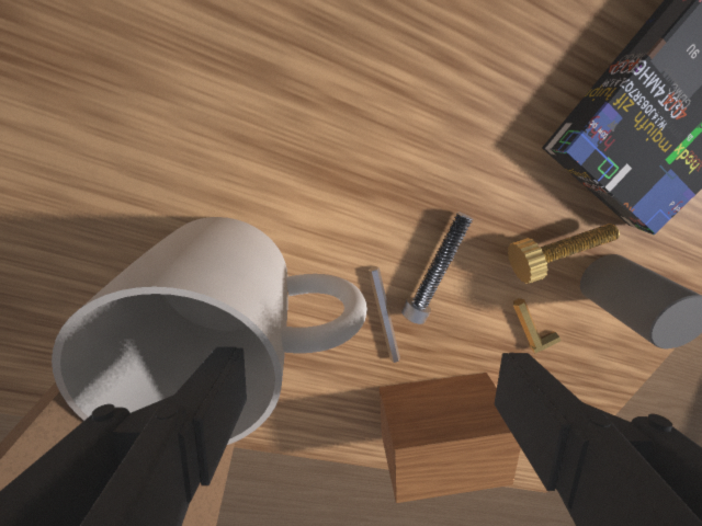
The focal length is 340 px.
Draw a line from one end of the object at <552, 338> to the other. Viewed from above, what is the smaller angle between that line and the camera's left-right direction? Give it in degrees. 60
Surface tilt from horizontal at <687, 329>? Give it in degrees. 0
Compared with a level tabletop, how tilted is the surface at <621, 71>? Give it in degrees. 90
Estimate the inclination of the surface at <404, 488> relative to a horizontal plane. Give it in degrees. 0
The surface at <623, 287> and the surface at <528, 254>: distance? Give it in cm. 5.9
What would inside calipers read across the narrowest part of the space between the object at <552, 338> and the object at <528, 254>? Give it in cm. 2.1
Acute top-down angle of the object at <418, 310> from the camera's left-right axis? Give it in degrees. 69
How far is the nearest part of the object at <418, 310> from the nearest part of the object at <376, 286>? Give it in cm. 0.7
